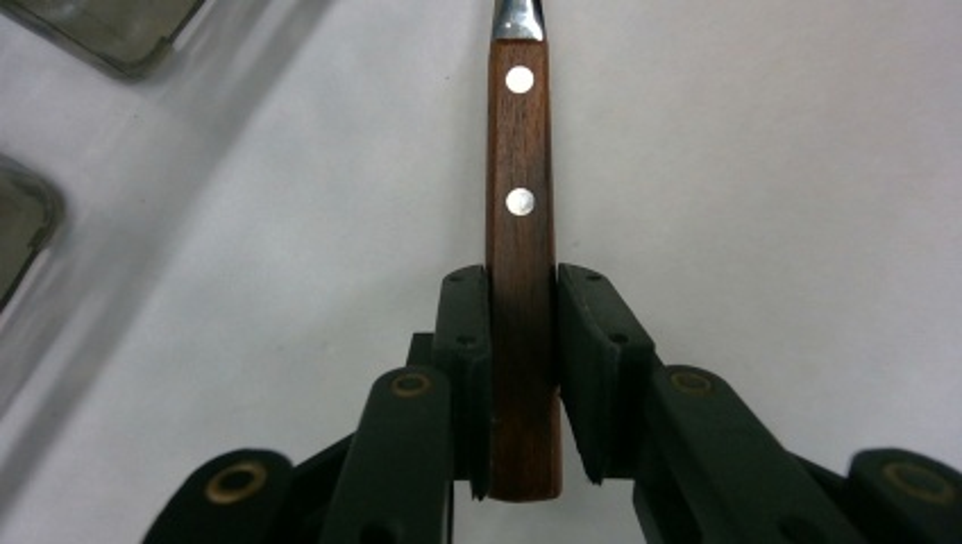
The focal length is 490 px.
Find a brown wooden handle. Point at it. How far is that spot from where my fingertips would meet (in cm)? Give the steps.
Where the fingertips would meet: pixel (522, 305), depth ≈ 11.4 cm
Brown wooden handle: pixel (525, 436), depth ≈ 8.6 cm
Ahead = object depth − fingertip depth = 8.6 − 11.4 = -2.8 cm
Right of the fingertips ≈ -0.2 cm
Down from the fingertips ≈ 2.1 cm
Distance = √(ahead² + right² + down²) = √((-2.8)² + (-0.2)² + 2.1²) = 3.5 cm
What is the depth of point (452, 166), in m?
0.119
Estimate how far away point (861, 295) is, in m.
0.121
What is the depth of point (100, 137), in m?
0.116
